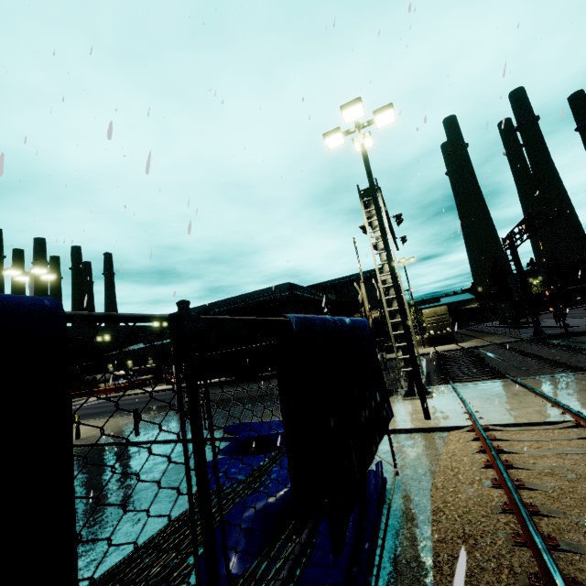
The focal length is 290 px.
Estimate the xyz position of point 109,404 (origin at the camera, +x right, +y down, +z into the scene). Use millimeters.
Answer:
(-21381, 12957, 34125)

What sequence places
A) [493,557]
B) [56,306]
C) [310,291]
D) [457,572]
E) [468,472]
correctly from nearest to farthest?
[457,572]
[56,306]
[493,557]
[468,472]
[310,291]

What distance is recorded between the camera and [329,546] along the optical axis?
155 inches

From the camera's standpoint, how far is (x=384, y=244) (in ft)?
31.1

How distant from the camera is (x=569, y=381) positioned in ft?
32.5

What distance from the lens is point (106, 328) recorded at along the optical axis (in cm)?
7088

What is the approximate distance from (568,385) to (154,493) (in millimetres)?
12567

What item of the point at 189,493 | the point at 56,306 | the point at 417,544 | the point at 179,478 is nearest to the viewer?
the point at 56,306

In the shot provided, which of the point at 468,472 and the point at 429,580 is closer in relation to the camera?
the point at 429,580

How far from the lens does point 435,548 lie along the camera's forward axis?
3.81 metres

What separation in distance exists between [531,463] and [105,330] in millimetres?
81999

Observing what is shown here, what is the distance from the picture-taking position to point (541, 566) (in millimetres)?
3084

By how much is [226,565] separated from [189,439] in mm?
11222

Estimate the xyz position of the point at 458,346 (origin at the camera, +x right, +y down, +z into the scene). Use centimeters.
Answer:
(1556, 504, 2759)

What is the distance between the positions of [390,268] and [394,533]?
22.4 feet

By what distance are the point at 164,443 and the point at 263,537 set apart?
8.96 m

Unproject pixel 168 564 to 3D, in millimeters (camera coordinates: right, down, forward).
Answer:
(-1793, 3894, 4203)

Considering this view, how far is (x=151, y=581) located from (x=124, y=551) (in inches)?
61.3

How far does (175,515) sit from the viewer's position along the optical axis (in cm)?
588

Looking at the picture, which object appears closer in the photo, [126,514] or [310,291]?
[126,514]

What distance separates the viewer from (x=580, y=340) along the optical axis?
798 inches

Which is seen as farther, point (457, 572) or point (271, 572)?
point (271, 572)

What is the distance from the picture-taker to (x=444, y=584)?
3250 mm
